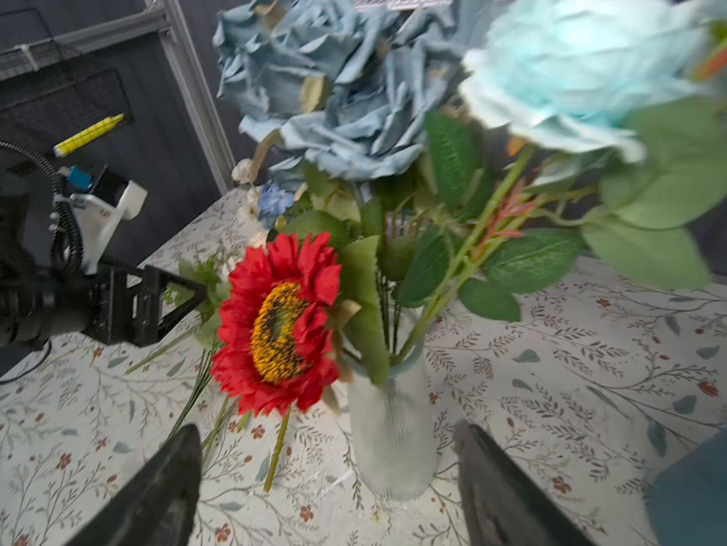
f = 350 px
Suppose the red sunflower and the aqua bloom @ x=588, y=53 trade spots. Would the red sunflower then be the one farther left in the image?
no
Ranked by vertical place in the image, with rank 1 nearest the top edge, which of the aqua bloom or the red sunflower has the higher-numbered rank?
the red sunflower
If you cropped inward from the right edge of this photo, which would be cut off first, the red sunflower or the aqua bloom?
the aqua bloom
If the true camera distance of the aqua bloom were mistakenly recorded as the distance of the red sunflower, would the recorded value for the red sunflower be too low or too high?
too low
